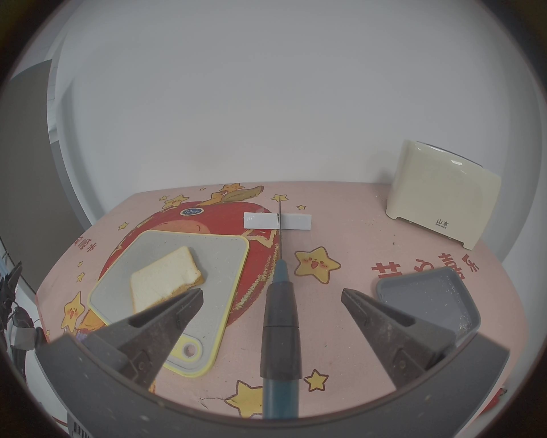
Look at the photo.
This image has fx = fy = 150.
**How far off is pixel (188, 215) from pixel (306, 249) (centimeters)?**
Roughly 25.6 centimeters in a straight line.

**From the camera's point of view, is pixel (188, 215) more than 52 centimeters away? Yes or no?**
no

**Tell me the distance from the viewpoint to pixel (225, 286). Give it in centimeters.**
Close to 15.7 centimeters.

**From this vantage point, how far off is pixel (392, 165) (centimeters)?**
That's 35.6 centimeters.

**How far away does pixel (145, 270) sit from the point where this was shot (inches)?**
Looks like 6.3 inches.

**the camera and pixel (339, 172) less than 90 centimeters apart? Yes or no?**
yes

